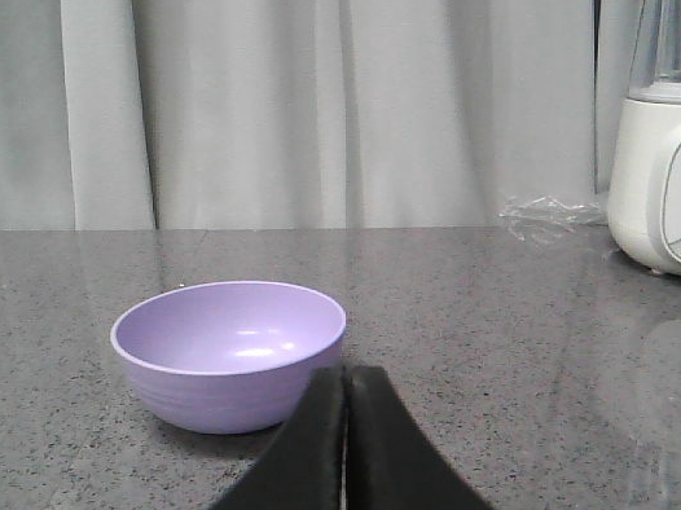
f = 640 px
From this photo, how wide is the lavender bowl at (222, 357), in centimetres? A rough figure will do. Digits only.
11
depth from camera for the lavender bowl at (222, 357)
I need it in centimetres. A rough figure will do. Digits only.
42
